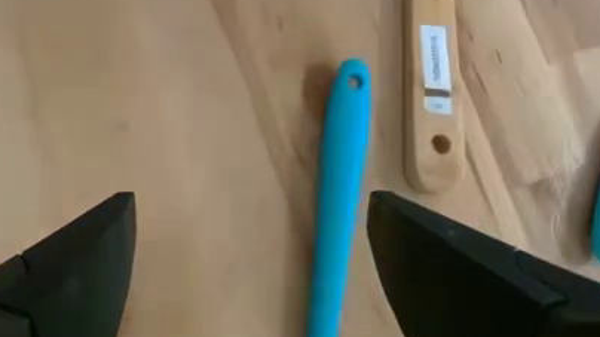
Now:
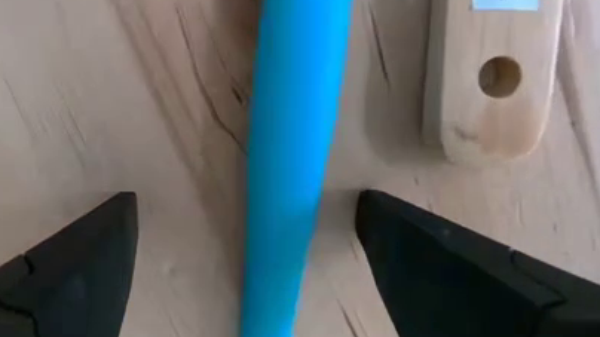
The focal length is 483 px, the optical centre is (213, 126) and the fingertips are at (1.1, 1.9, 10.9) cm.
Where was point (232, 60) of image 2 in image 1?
[309, 128]
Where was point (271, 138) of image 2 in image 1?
[336, 164]
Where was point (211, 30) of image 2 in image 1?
[299, 112]
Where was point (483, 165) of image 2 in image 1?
[440, 189]
